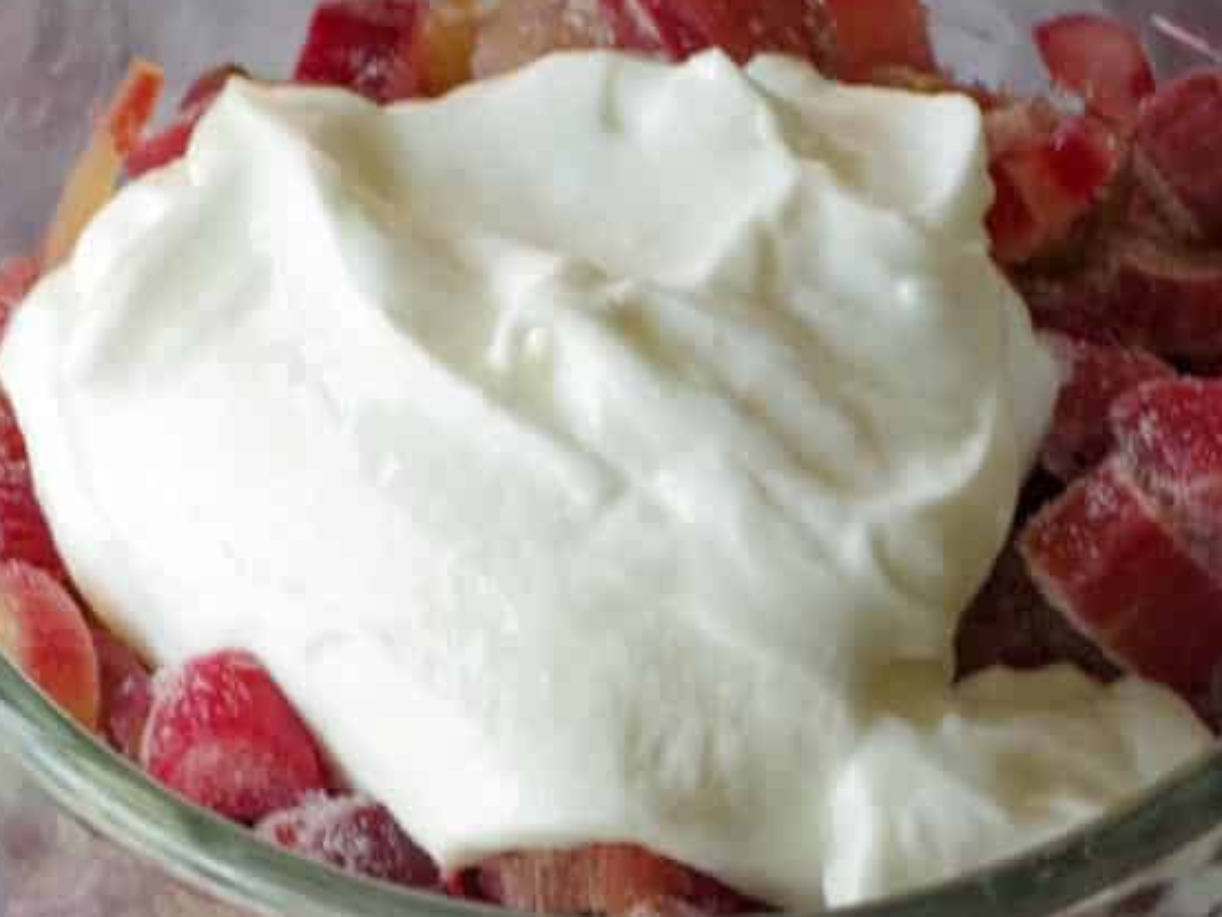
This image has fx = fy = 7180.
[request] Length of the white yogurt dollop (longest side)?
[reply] 0.098 m, roughly.
